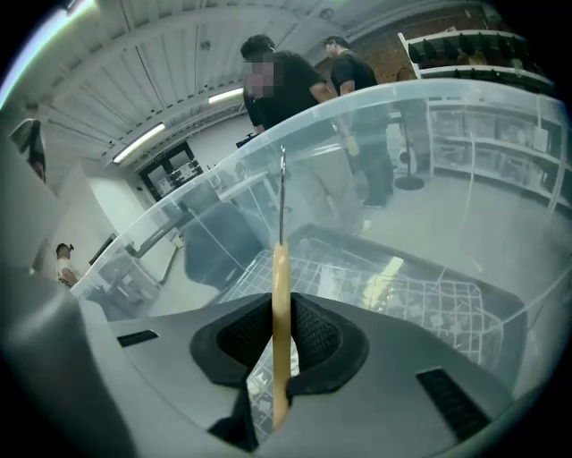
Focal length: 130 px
Need to know if the surface at <350, 165> is further from the camera than the surface at <399, 150>.
1. Yes
2. No
Answer: 1.
am i right that the surface at <187, 165> is further from camera than the surface at <180, 119>
1. Yes
2. No
Answer: 1.
Tell me the distance from the camera to the surface at <301, 127>.
1. 104 mm
2. 153 mm
3. 226 mm
Answer: 2.
Find out if the surface at <201, 175> is farther than 170 mm from the camera
1. Yes
2. No
Answer: 1.
What depth would a depth sensor at the camera report for the surface at <231, 159>?
1. 253 mm
2. 120 mm
Answer: 1.
What's the as-the-crow-flies distance from the surface at <201, 175> to the surface at <187, 165>?
1. 5043 mm
2. 10485 mm
Answer: 1.
